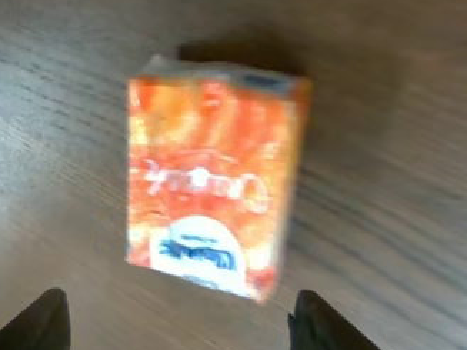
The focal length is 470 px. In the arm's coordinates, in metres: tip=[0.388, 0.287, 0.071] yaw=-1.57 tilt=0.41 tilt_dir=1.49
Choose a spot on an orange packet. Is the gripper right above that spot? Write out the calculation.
Orange packet: at (217, 115)
Spot straight below the gripper: (247, 200)
Offset right in the image ~ -0.011 m
Offset up in the image ~ 0.025 m
Image right, in the arm's axes = (cos(yaw), sin(yaw)) = (cos(-1.57), sin(-1.57)) = (0.001, -1.000)
Image up, in the arm's axes = (-sin(yaw), cos(yaw)) = (1.000, 0.001)
Move = offset right * image right + offset up * image up = -0.011 * (0.001, -1.000) + 0.025 * (1.000, 0.001) = (0.025, 0.011) m
Goal = tip + move = (0.388, 0.287) + (0.025, 0.011) = (0.413, 0.298) m
Length of the move = sqrt(0.025**2 + 0.011**2) = 0.027 m
Lined up (within 0.02 m)? 0.027 >= 0.02, so no
